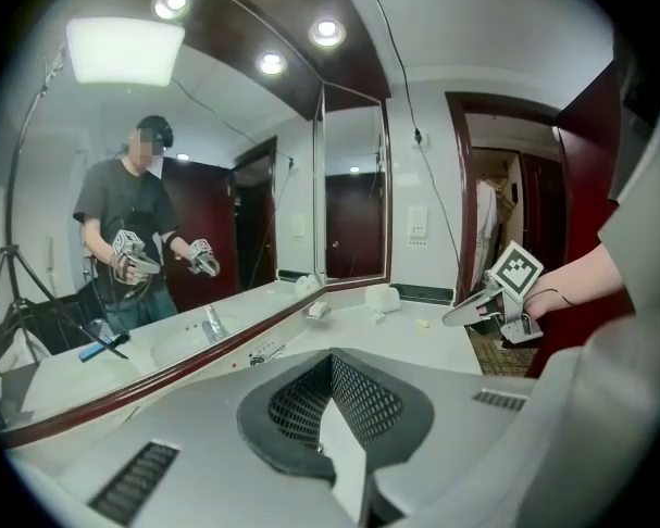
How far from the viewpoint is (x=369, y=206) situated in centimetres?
92.2

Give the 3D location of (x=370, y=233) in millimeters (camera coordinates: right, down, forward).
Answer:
(239, -185, 953)

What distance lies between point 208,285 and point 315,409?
1.65 metres

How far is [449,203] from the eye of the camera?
669 mm

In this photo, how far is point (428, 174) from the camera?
0.69m

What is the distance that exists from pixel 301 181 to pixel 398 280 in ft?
2.86

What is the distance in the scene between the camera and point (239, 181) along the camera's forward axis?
4.539 ft

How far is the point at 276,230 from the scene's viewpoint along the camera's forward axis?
1.20 meters

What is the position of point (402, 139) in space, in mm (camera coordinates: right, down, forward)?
(385, -659, 703)

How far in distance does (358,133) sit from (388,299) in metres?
0.97

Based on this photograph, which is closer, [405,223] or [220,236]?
[405,223]

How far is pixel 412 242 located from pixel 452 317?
604 millimetres

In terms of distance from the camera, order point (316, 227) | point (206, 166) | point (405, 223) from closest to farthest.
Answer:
1. point (405, 223)
2. point (316, 227)
3. point (206, 166)

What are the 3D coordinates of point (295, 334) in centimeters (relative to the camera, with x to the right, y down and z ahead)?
(-12.3, 24.9, 54.8)

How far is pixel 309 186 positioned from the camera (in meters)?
1.00

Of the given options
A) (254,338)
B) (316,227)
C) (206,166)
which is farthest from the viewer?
(206,166)

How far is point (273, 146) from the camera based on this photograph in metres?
1.09

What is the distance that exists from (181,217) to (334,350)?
1.62m

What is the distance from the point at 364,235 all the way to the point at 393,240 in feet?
0.62

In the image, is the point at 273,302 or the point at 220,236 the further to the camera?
the point at 220,236

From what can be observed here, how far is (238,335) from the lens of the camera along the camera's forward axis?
0.35 m

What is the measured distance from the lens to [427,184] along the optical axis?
0.70m
